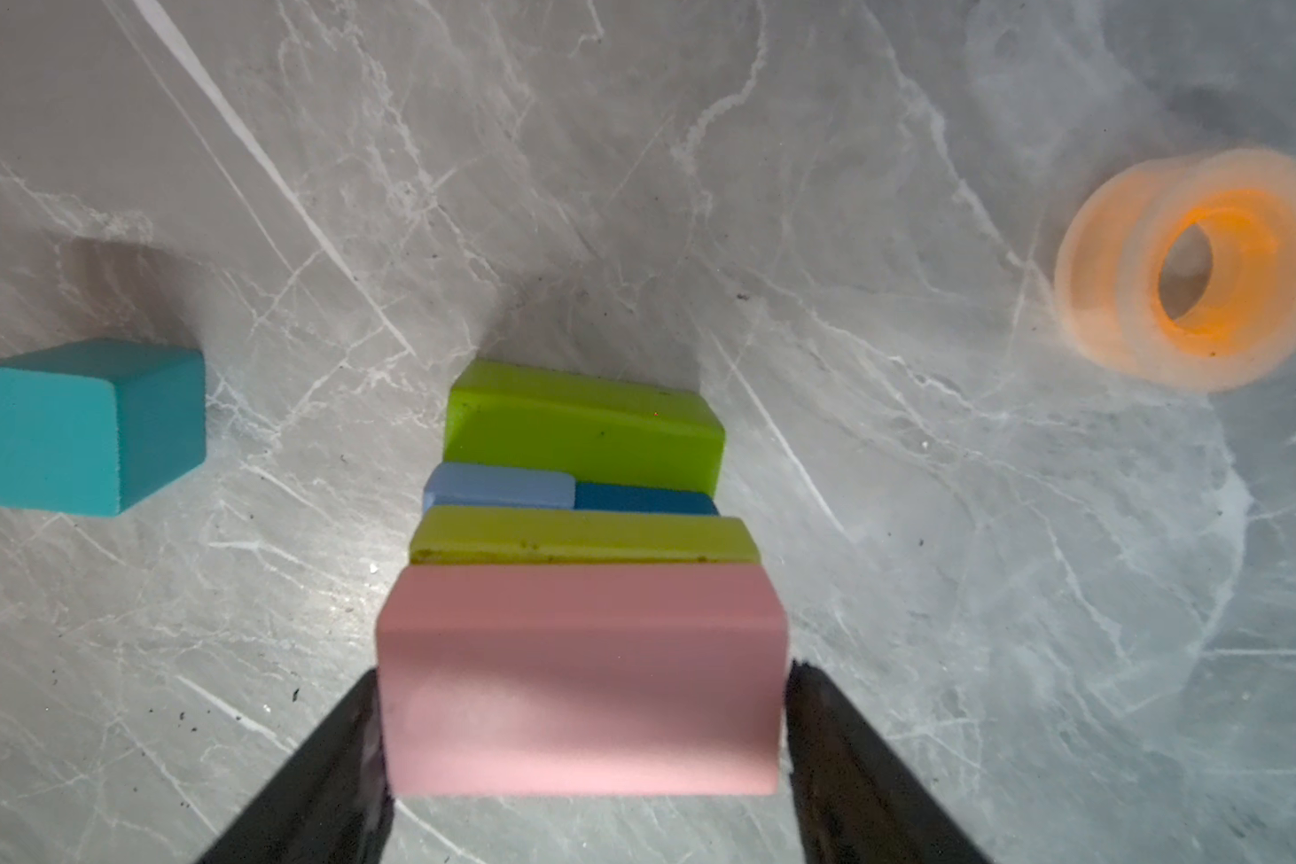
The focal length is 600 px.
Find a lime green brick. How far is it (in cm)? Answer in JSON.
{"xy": [526, 416], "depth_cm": 12.8}
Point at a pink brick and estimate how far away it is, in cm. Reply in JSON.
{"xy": [573, 679], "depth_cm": 8.6}
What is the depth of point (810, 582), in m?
0.169
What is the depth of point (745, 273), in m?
0.152
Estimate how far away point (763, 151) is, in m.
0.147
